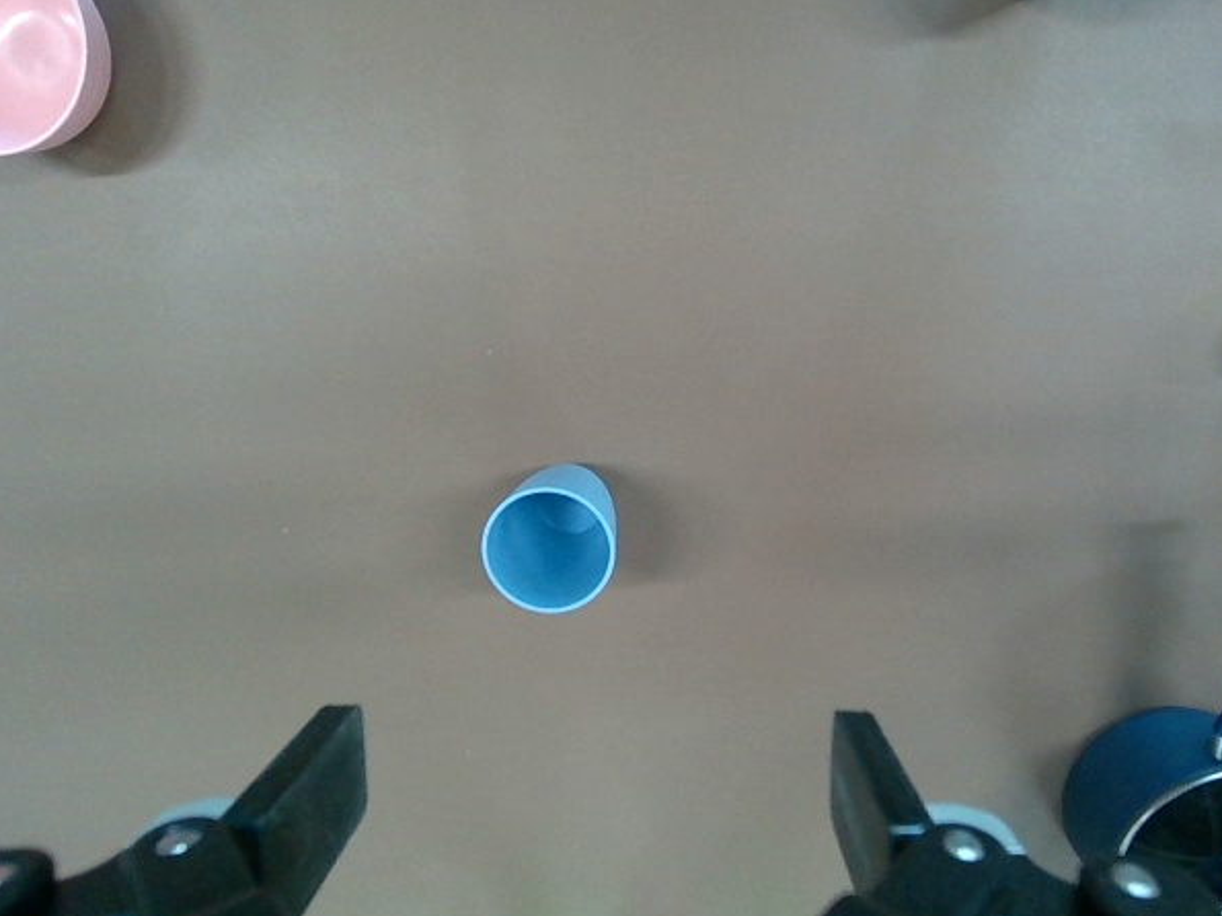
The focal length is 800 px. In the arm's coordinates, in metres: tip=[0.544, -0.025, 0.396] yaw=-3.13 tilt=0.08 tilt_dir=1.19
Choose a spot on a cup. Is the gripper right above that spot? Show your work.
Cup: pixel (551, 539)
Spot straight below the gripper: (654, 418)
Gap right in the image ≈ -0.074 m
Gap up in the image ≈ -0.084 m
Image right, in the arm's axes = (cos(yaw), sin(yaw)) = (cos(-3.13), sin(-3.13)) = (-1.000, -0.012)
Image up, in the arm's axes = (-sin(yaw), cos(yaw)) = (0.012, -1.000)
Move = gap right × image right + gap up × image up = -0.074 × (-1.000, -0.012) + (-0.084) × (0.012, -1.000) = (0.073, 0.085) m
Goal = tip + move = (0.544, -0.025) + (0.073, 0.085) = (0.617, 0.060) m
Length of the move = √(0.073² + 0.085²) = 0.112 m
Lined up (within 0.02 m)? 0.112 ≥ 0.02, so no
